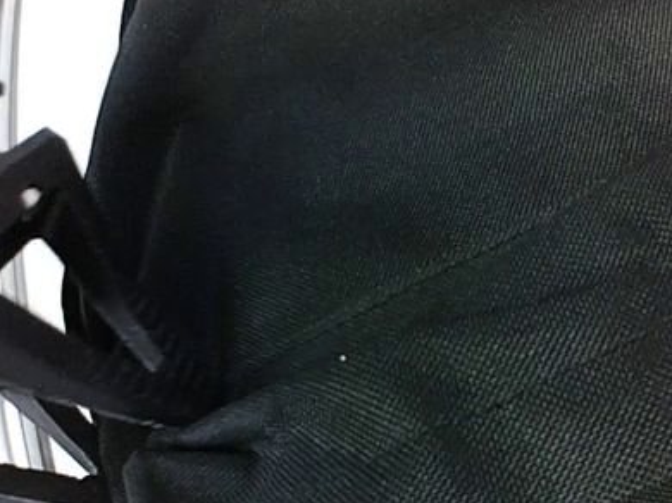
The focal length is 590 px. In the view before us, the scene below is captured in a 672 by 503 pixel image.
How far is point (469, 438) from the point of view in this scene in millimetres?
94

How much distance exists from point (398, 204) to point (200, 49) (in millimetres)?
91

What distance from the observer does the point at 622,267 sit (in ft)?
0.320

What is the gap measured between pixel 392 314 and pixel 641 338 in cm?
5.4

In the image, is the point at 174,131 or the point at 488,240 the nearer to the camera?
the point at 488,240

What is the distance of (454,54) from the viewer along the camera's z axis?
0.470ft

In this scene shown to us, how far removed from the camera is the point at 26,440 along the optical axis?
0.863ft

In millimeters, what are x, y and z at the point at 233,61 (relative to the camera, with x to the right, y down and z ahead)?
(-32, -59, 175)

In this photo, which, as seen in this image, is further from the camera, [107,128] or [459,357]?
[107,128]

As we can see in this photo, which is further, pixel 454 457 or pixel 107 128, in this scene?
pixel 107 128

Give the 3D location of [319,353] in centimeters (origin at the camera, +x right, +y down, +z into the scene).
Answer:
(-0.4, 2.3, 13.3)

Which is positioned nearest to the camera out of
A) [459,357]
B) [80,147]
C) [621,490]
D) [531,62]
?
[621,490]

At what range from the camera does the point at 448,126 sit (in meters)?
0.137

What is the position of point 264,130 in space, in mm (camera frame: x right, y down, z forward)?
(-20, -34, 164)

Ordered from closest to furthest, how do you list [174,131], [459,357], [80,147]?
[459,357] → [174,131] → [80,147]

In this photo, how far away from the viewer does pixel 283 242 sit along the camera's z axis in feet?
0.494

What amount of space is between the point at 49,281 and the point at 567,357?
0.264 m

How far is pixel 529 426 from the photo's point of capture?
90 millimetres

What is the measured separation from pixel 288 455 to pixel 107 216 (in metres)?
0.112

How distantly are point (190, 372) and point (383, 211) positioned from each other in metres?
0.060

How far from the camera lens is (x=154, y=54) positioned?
0.185m

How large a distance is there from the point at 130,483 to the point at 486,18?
0.473 ft

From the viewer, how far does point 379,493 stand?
3.73 inches
